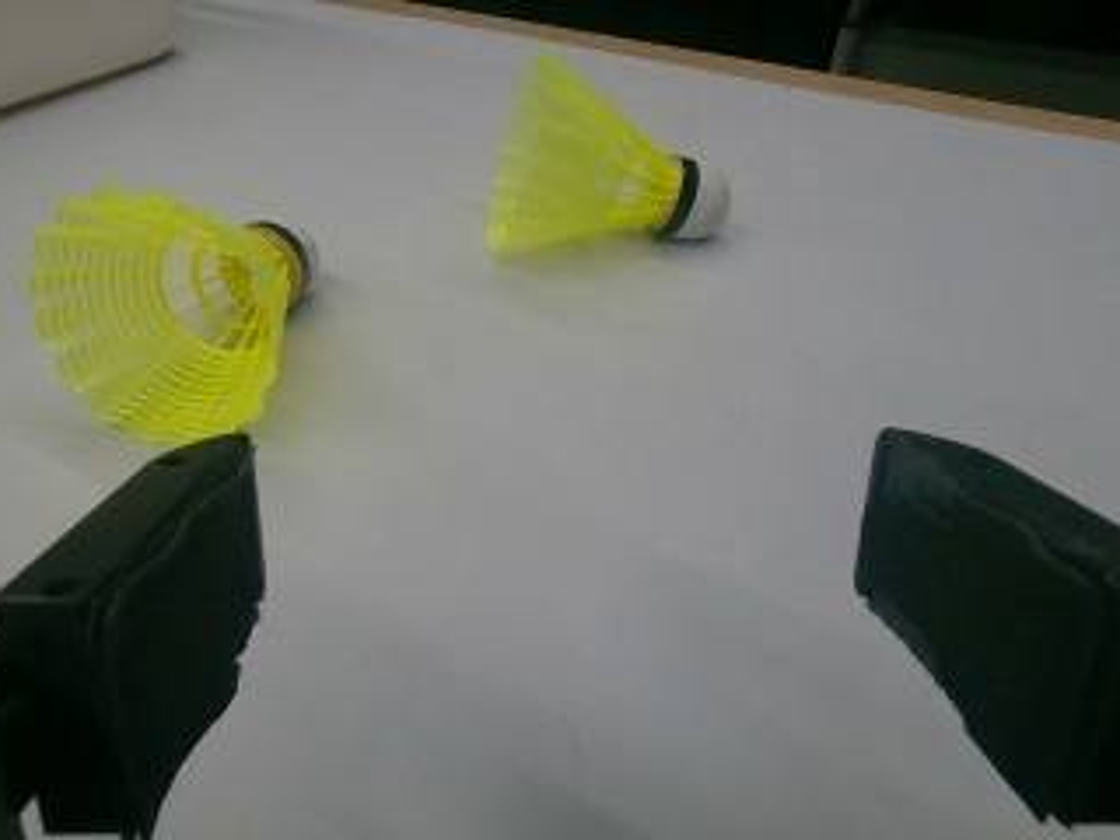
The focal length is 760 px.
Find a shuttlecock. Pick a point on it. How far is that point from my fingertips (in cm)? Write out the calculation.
Where the fingertips would meet: at (556, 464), depth: about 11.2 cm
Shuttlecock: at (134, 337), depth: about 20.1 cm
Ahead = object depth - fingertip depth = 20.1 - 11.2 = 8.9 cm
Right of the fingertips: about -10.4 cm
Down from the fingertips: about -2.8 cm
Distance = sqrt(ahead^2 + right^2 + down^2) = sqrt(8.9^2 + (-10.4)^2 + (-2.8)^2) = 14.0 cm
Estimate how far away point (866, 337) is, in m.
0.230
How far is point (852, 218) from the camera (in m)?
0.288
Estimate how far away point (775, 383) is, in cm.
21.4
